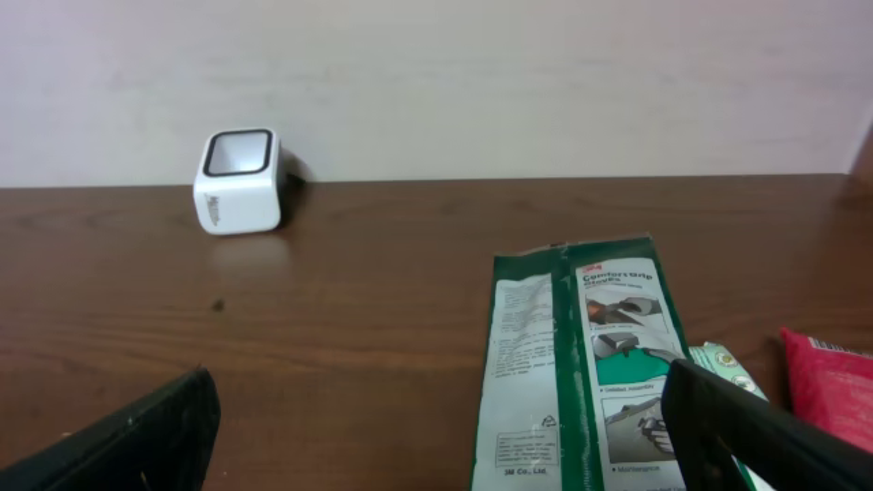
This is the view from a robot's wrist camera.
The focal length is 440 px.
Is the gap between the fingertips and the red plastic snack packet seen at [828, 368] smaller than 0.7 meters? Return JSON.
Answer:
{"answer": true}
